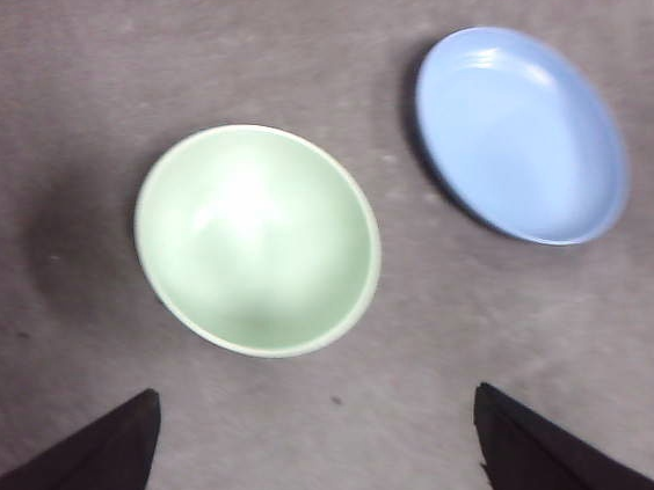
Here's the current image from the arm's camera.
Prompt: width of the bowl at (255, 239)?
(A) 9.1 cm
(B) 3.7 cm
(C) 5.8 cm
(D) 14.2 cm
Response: D

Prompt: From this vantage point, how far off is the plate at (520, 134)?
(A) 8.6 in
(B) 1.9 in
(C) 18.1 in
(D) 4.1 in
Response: C

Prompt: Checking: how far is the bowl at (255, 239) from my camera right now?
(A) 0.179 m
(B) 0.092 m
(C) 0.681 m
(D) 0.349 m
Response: D

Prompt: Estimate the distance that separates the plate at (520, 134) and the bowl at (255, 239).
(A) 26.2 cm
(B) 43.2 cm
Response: A

